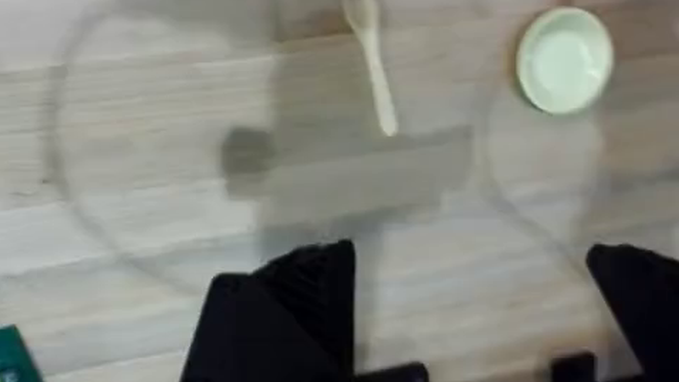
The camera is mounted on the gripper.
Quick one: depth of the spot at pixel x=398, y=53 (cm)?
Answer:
approx. 39.8 cm
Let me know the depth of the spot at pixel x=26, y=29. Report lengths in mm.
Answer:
approx. 352 mm
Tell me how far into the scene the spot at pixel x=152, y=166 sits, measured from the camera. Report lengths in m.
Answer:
approx. 0.386 m
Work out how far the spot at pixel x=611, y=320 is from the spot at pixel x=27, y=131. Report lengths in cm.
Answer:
approx. 52.2 cm
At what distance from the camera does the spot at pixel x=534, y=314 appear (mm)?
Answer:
approx. 473 mm
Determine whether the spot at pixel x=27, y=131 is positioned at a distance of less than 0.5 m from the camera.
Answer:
yes
